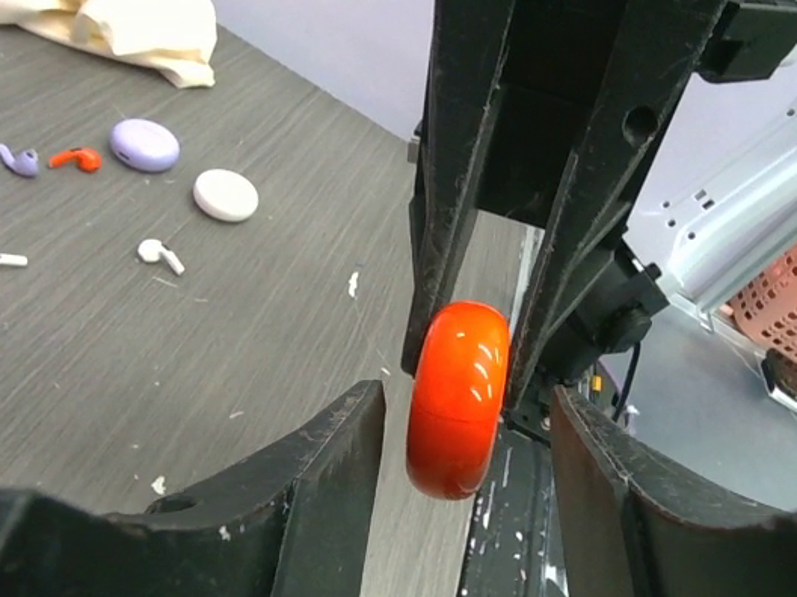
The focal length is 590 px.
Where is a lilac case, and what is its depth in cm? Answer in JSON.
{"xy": [145, 145], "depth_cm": 45.8}
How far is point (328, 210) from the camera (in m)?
0.559
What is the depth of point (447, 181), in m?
0.153
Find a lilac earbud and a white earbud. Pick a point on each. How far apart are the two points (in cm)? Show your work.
Lilac earbud: pixel (12, 159), depth ≈ 40.4 cm
White earbud: pixel (160, 252), depth ≈ 41.6 cm
Offset in the image plane ≈ 11.6 cm
Depth offset = 41.6 - 40.4 = 1.2 cm
Total distance = √(offset in the image plane² + depth offset²) = √(11.6² + 1.2²) = 11.7 cm
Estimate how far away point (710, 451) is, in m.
0.634
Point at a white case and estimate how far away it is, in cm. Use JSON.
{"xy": [227, 195], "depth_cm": 47.5}
